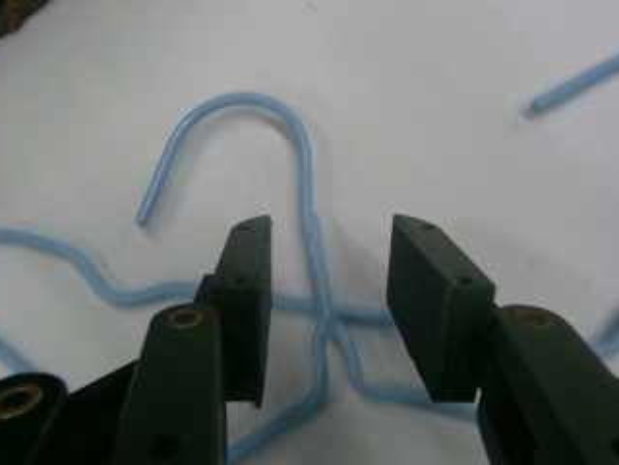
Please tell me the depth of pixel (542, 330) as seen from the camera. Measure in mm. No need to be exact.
67 millimeters

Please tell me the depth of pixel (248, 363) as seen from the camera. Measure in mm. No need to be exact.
76 millimeters

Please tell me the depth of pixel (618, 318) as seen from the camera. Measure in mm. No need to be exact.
121 millimeters

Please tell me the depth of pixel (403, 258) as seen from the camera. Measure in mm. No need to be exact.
89 millimeters

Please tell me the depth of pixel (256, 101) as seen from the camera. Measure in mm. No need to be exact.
149 millimeters

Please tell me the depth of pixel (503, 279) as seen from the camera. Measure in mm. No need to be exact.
127 millimeters

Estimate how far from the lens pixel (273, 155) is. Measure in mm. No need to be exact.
144 millimeters

